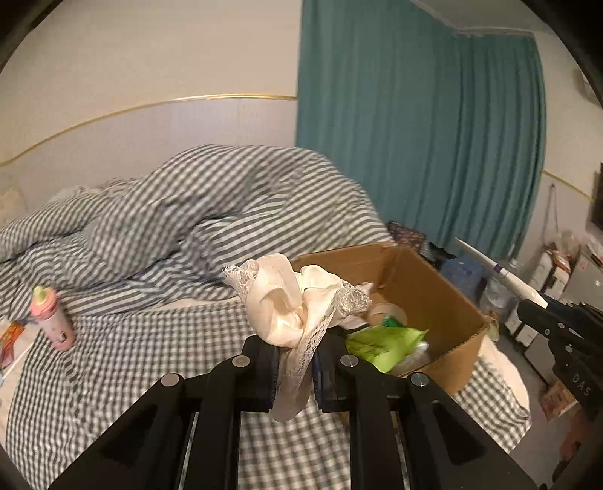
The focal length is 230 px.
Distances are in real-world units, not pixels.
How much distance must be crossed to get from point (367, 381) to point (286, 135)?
136.8 cm

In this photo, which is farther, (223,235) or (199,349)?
(223,235)

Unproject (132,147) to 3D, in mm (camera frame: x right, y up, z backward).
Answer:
(-880, 605, -947)

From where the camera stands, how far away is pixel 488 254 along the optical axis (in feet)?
5.001

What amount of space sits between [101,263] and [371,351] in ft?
1.819

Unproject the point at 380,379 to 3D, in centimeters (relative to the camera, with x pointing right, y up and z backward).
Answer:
(3.0, -4.1, -6.7)

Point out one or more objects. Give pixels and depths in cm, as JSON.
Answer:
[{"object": "heaped checked duvet", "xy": [196, 219], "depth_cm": 44.4}, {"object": "green packet", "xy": [384, 339], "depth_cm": 29.6}]

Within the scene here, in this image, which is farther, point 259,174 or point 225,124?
point 225,124

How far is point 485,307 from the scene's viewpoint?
4.143 feet

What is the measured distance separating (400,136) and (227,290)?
1.704 m

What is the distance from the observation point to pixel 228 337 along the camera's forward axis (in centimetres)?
43.7

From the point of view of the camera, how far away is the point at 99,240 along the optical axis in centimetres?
36.8

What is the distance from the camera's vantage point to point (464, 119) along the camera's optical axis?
141.4 cm

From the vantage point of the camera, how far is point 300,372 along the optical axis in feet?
0.294

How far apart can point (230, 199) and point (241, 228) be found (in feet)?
0.226

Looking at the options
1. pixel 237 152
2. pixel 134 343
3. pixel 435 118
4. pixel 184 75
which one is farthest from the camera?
pixel 435 118

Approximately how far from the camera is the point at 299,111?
119.0 centimetres

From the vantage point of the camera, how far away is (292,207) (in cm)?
52.0
